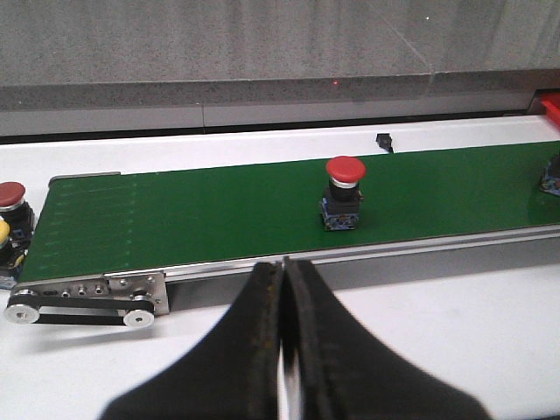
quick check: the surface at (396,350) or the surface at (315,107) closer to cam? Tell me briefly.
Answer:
Pretty sure it's the surface at (396,350).
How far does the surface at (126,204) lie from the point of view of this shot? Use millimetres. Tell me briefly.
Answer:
Its depth is about 467 millimetres.
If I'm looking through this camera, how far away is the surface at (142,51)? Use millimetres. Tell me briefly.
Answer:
Approximately 698 millimetres.
